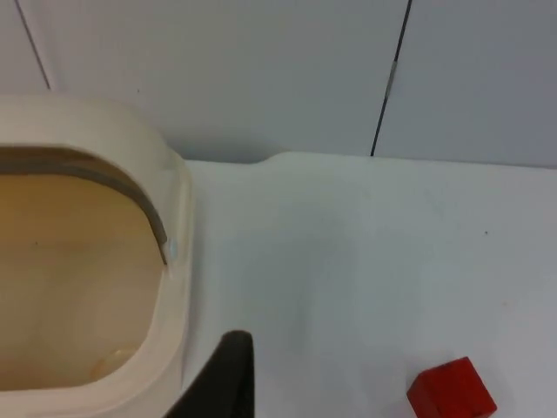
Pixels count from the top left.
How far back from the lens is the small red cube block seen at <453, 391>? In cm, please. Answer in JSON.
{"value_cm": 45.2}
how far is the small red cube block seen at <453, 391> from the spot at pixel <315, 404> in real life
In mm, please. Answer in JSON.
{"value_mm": 124}
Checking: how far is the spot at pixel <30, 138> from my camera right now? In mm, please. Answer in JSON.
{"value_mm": 328}
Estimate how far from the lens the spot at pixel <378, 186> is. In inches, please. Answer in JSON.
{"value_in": 26.4}
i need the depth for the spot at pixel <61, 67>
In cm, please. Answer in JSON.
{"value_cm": 61.7}
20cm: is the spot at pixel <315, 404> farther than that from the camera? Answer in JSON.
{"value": true}
